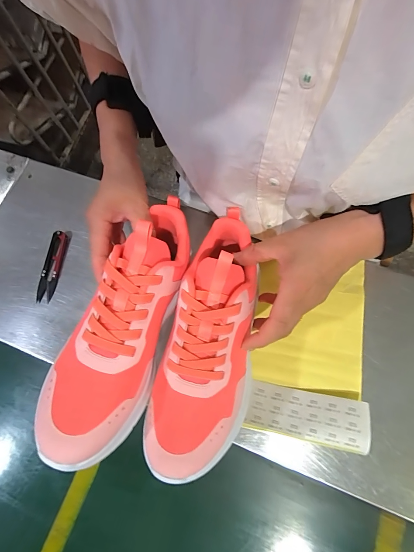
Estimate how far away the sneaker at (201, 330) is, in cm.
27.5
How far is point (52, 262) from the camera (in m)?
0.40
